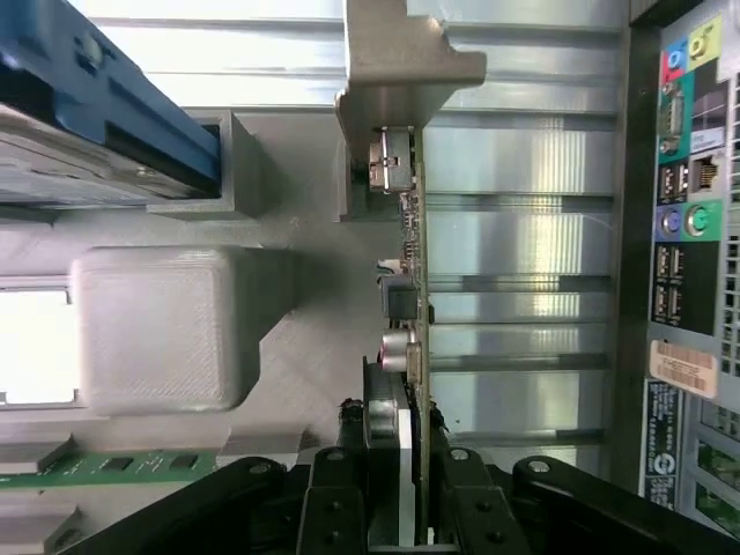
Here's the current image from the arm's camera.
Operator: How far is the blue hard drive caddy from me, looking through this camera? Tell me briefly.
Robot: It's about 3.0 inches away.
